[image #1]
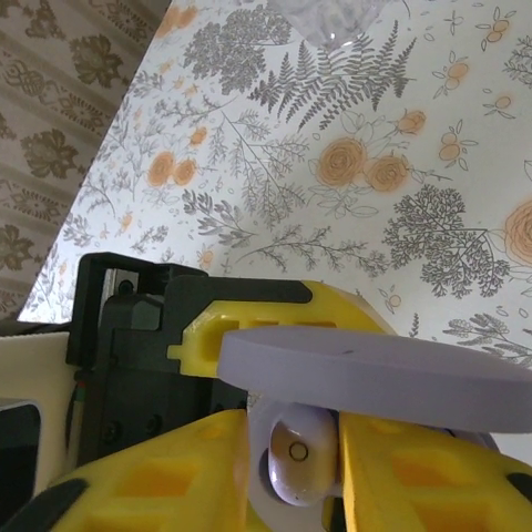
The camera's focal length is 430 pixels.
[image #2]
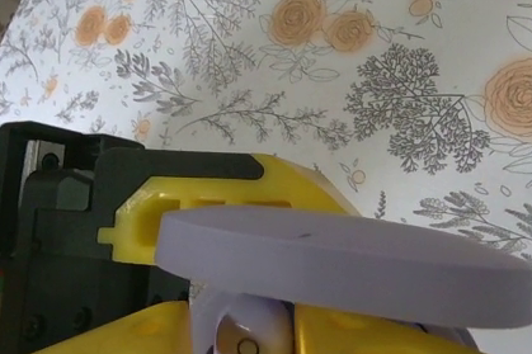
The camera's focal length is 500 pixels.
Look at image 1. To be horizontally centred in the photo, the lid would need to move left.
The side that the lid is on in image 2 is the right.
